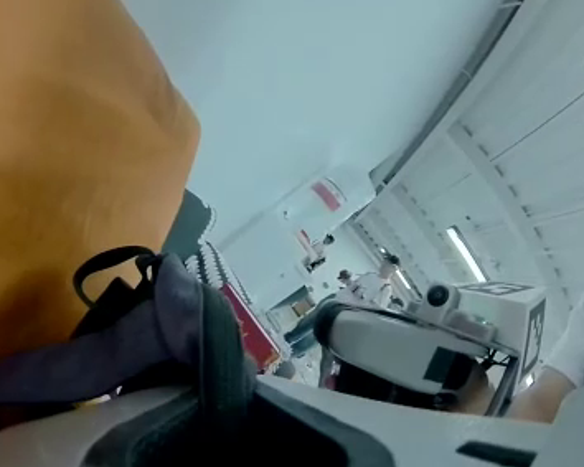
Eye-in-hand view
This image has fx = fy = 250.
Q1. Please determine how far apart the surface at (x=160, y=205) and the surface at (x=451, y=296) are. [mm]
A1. 325 millimetres

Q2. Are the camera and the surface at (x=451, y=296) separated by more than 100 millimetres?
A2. yes

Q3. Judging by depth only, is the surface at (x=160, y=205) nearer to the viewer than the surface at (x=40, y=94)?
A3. no

